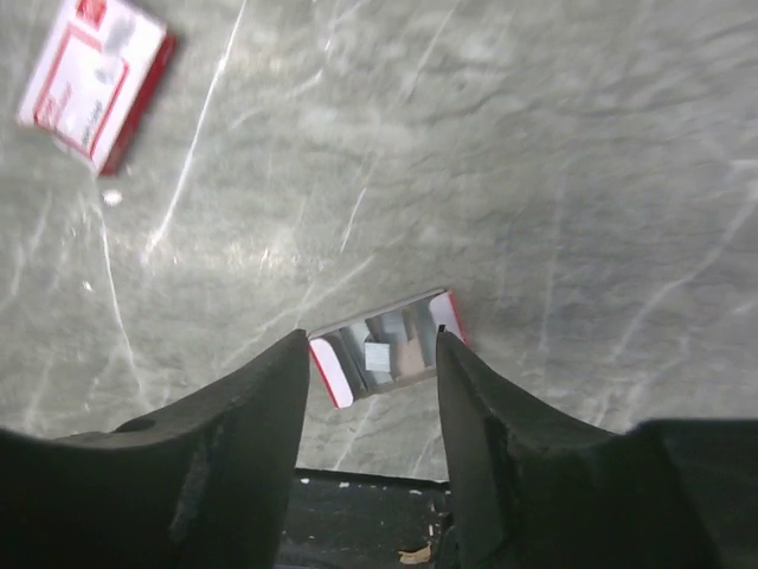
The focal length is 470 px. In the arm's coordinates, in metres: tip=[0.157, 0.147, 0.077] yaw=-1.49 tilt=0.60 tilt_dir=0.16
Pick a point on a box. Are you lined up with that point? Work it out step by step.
Box: pixel (107, 52)
Going straight down, the gripper lands at: (385, 281)
Offset right in the image ~ -0.108 m
Offset up in the image ~ 0.095 m
Image right, in the arm's axes = (cos(yaw), sin(yaw)) = (cos(-1.49), sin(-1.49)) = (0.081, -0.997)
Image up, in the arm's axes = (-sin(yaw), cos(yaw)) = (0.997, 0.081)
Move = offset right * image right + offset up * image up = -0.108 * (0.081, -0.997) + 0.095 * (0.997, 0.081) = (0.086, 0.115) m
Goal = tip + move = (0.157, 0.147) + (0.086, 0.115) = (0.243, 0.262) m
Length of the move = sqrt(0.086**2 + 0.115**2) = 0.144 m
Lined up (within 0.02 m)? 0.144 >= 0.02, so no
